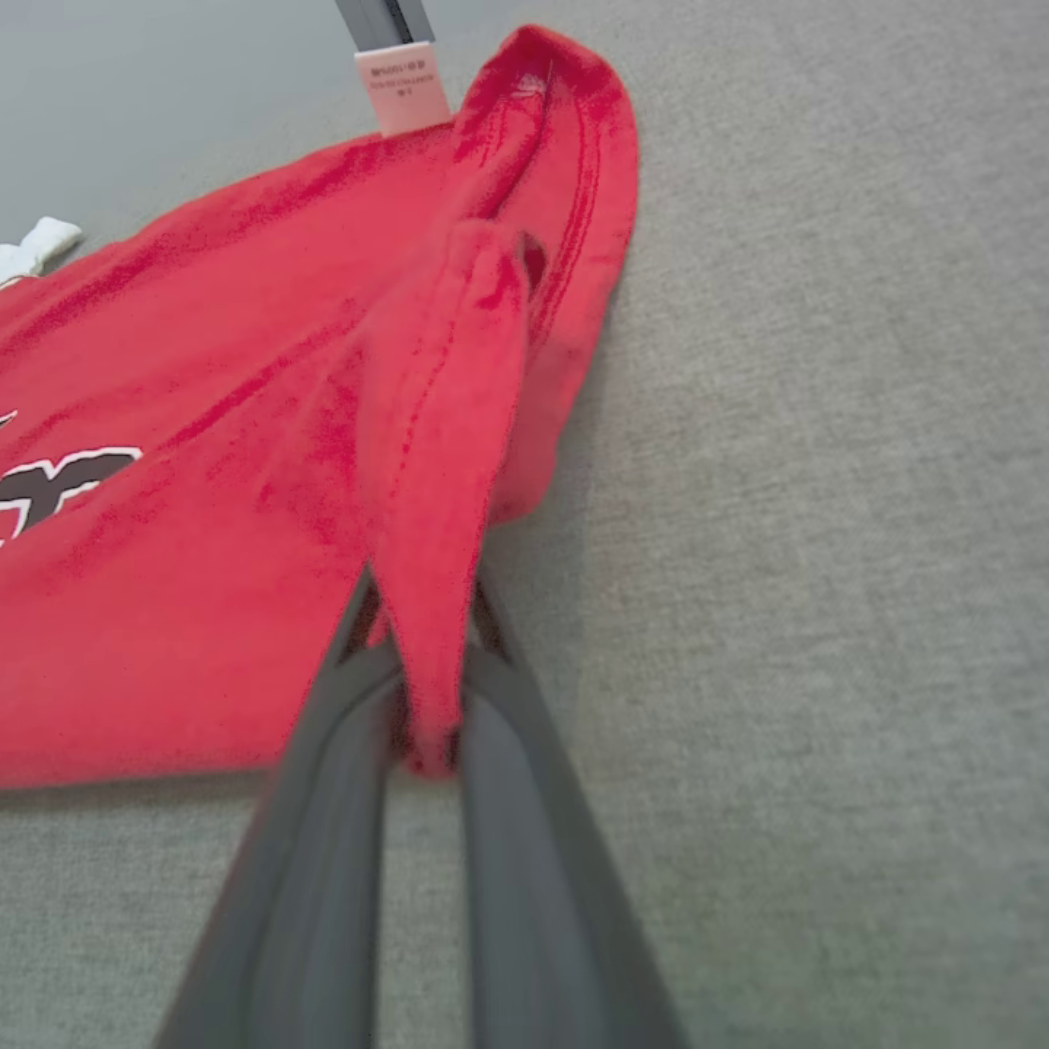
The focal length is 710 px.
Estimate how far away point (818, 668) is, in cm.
11.8
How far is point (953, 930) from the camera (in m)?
0.096
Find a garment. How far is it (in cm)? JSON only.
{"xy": [59, 526], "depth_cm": 19.6}
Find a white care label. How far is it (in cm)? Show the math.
Pixel: (401, 82)
Opposite edges: (369, 96), (438, 77)
Span in the image = sqrt((438 - 369)^2 + (96 - 77)^2) = 72 px
True span ≈ 2.3 cm
Distance from the camera = focal length * true span / span in the image = 710 * 2.3 / 72 = 22.7 cm
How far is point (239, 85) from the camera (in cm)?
62.4
